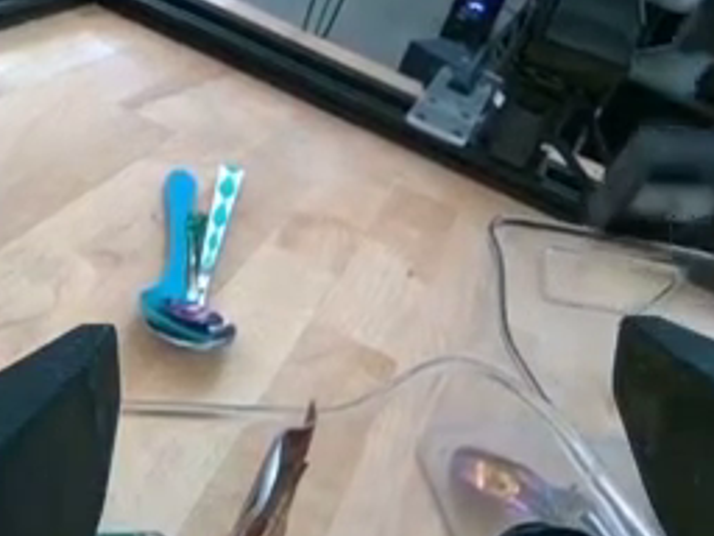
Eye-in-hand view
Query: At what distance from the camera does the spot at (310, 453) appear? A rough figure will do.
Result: 0.38 m
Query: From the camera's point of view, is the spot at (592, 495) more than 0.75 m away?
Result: No
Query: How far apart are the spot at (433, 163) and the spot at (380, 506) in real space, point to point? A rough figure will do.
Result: 0.38 m
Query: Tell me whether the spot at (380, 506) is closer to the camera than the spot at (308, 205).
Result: Yes
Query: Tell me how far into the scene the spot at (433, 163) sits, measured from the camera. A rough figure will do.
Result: 0.70 m
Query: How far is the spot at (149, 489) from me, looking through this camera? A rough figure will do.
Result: 0.33 m
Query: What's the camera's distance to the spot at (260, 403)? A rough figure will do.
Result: 0.40 m
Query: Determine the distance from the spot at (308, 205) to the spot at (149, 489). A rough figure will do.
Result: 0.27 m
